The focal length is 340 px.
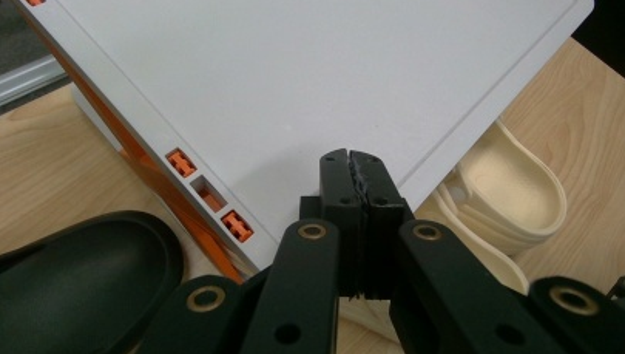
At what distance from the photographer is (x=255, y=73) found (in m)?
0.123

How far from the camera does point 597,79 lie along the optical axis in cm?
43.6

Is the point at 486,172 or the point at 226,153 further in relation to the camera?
the point at 486,172

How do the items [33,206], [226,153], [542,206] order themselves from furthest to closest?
[542,206] → [33,206] → [226,153]

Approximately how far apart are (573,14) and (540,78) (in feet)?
0.932

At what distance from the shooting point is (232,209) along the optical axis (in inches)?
3.98

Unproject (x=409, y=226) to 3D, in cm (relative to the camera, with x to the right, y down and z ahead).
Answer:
(2.2, 1.1, 7.4)

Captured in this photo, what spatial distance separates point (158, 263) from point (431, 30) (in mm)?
212

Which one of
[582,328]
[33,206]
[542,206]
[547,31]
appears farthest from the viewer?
[542,206]

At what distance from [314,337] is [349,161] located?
2.26 inches

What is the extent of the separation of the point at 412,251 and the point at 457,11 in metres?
0.141

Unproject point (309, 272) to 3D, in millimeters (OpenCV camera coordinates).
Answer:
(-1, 17, 60)

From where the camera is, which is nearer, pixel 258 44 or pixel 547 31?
pixel 258 44

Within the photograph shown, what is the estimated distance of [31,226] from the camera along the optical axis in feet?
0.801

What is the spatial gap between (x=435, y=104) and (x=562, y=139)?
341 mm

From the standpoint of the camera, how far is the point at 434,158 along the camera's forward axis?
124 millimetres

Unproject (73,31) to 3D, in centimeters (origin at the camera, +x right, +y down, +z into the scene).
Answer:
(-8.1, -4.9, 11.3)

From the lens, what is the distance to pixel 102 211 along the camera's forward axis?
257 mm

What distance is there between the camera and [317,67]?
0.425ft

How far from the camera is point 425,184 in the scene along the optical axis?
0.119 m

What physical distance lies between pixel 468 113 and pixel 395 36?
0.045 m

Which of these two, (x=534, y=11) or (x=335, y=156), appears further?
(x=534, y=11)

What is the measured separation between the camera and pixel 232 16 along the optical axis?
0.426 ft
